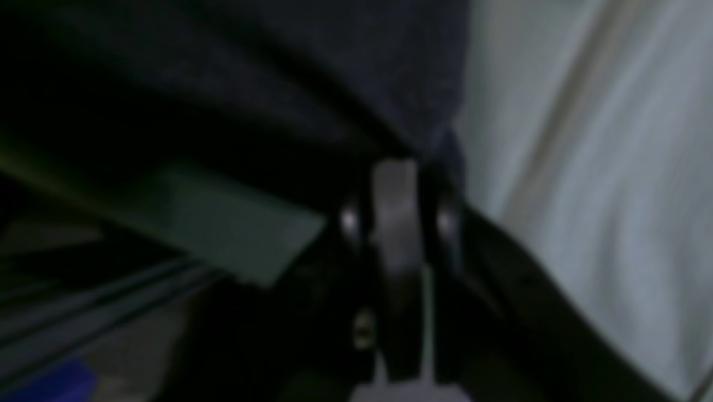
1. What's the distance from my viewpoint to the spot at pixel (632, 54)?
approximately 20.0 centimeters
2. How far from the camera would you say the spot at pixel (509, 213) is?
approximately 20.4 centimeters
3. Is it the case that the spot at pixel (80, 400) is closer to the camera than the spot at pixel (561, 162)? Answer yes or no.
no
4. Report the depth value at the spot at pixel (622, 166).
approximately 20.1 centimeters
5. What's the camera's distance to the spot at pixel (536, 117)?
approximately 20.3 centimeters
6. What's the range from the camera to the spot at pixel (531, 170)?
approximately 20.4 centimeters
